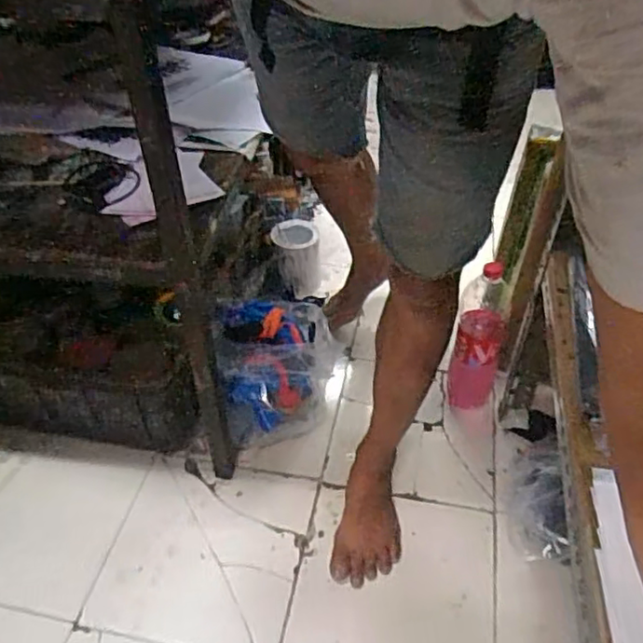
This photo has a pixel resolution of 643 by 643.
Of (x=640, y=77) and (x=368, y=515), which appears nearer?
(x=640, y=77)

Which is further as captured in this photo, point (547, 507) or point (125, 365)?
point (125, 365)

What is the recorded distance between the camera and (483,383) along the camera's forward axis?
3.468ft

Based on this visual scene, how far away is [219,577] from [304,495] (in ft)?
0.61

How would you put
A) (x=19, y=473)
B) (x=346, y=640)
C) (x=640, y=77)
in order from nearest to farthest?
(x=640, y=77), (x=346, y=640), (x=19, y=473)

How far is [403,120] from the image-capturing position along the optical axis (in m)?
0.62

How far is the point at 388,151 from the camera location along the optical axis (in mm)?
672

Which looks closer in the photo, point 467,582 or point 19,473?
point 467,582

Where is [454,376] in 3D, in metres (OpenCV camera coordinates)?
(0.228, 0.094, 1.058)

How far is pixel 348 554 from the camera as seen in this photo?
0.96m

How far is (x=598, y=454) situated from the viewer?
0.63 m

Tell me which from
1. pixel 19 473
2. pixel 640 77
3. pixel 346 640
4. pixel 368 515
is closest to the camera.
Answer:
pixel 640 77

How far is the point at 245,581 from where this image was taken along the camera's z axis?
0.95 m

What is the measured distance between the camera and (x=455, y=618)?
2.980ft

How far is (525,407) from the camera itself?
1.14m

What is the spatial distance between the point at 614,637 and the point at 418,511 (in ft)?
1.75

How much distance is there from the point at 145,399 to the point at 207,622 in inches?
14.12

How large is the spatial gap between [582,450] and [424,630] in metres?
0.41

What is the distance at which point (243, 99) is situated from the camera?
1.21 metres

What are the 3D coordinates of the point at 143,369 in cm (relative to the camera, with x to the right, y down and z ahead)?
(-29.5, 7.9, 102.7)

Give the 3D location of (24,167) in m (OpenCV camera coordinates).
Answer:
(-0.432, -0.225, 0.888)

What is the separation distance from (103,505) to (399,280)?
65.0 cm

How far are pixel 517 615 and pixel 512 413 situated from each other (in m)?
0.35
